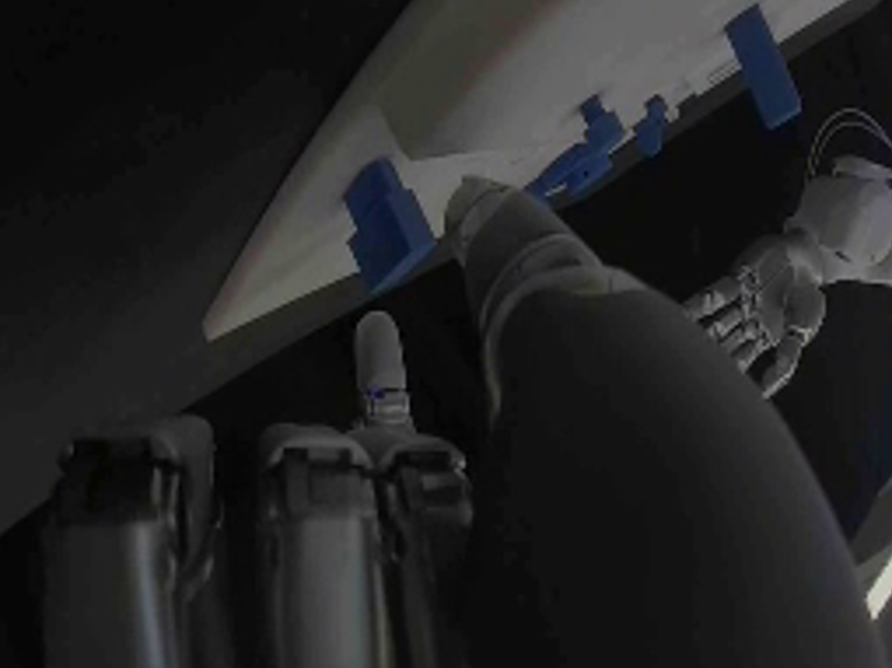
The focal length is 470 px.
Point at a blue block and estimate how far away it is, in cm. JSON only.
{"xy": [397, 236], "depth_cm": 12.3}
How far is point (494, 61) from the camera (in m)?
0.080
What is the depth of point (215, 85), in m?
0.067
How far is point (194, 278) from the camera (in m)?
0.122
